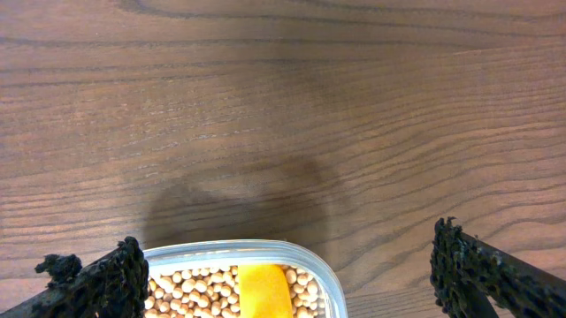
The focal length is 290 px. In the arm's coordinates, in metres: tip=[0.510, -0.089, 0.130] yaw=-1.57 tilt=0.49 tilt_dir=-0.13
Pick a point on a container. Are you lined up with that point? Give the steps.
Container: at (239, 252)
Where the gripper would land: (269, 210)
Offset right in the picture ≈ -0.018 m
Offset up in the picture ≈ -0.014 m
Picture right, in the arm's axes = (cos(yaw), sin(yaw)) = (cos(-1.57), sin(-1.57)) = (0.001, -1.000)
Picture up, in the arm's axes = (-sin(yaw), cos(yaw)) = (1.000, 0.001)
Move = offset right × picture right + offset up × picture up = -0.018 × (0.001, -1.000) + (-0.014) × (1.000, 0.001) = (-0.014, 0.018) m
Target = tip + move = (0.510, -0.089) + (-0.014, 0.018) = (0.496, -0.071) m
Distance to move = √((-0.014)² + 0.018²) = 0.023 m
Lined up (within 0.02 m)? 0.023 ≥ 0.02, so no
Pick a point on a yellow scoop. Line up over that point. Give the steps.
Yellow scoop: at (263, 288)
Where the gripper would land: (269, 210)
Offset right in the picture ≈ -0.004 m
Offset up in the picture ≈ -0.037 m
Picture right, in the arm's axes = (cos(yaw), sin(yaw)) = (cos(-1.57), sin(-1.57)) = (0.001, -1.000)
Picture up, in the arm's axes = (-sin(yaw), cos(yaw)) = (1.000, 0.001)
Move = offset right × picture right + offset up × picture up = -0.004 × (0.001, -1.000) + (-0.037) × (1.000, 0.001) = (-0.037, 0.004) m
Target = tip + move = (0.510, -0.089) + (-0.037, 0.004) = (0.473, -0.085) m
Distance to move = √((-0.037)² + 0.004²) = 0.037 m
Already lined up (within 0.02 m)? 0.037 ≥ 0.02, so no
